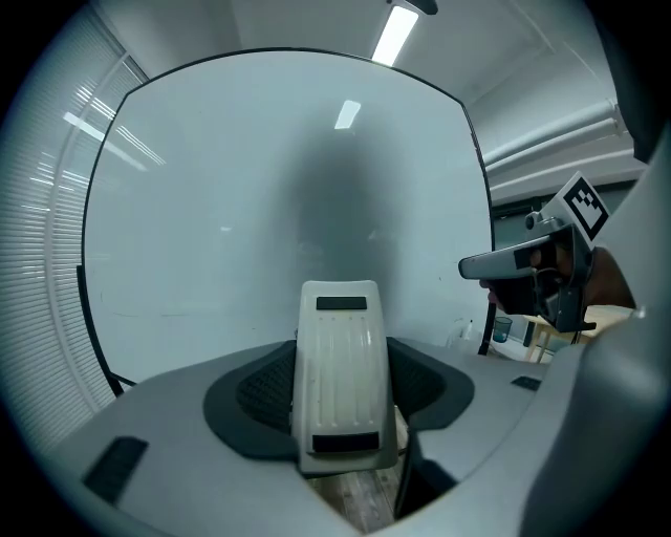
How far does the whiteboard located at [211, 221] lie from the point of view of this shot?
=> 21.6 centimetres.
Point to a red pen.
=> No red pen in this image.
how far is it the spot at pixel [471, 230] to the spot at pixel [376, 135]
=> 33.7 centimetres.
